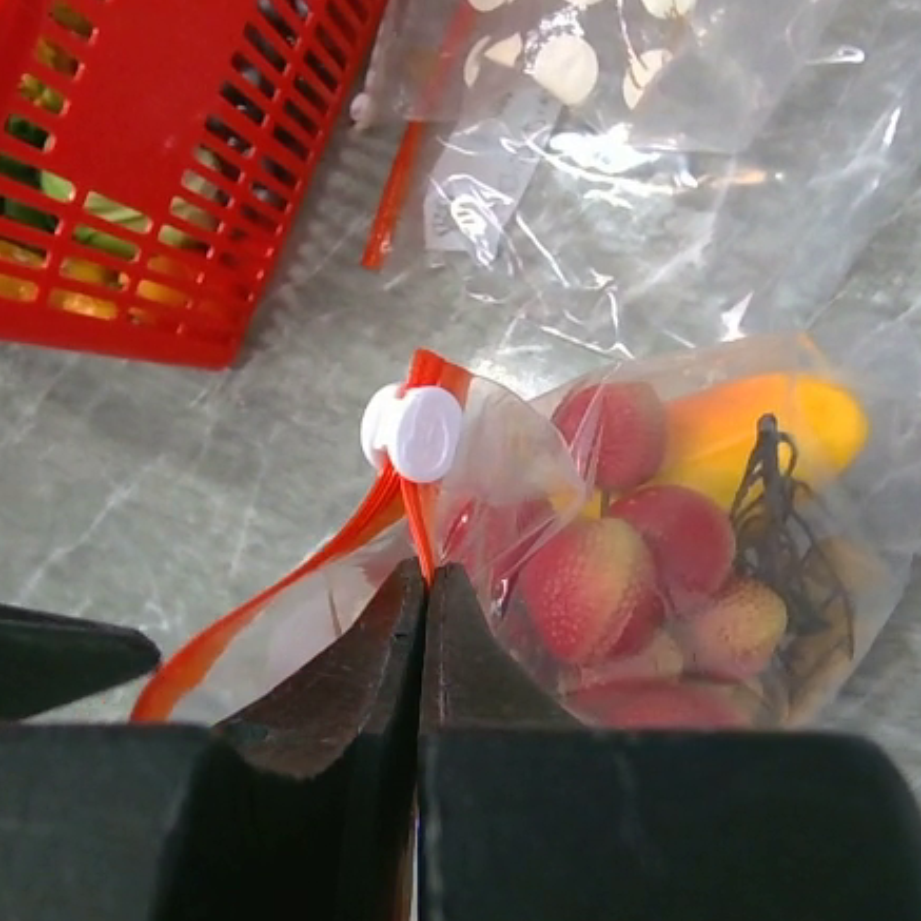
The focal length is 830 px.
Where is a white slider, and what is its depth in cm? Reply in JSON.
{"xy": [412, 426], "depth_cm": 13.5}
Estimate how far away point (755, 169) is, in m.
0.41
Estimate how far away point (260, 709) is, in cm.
8.4
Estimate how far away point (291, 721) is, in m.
0.08
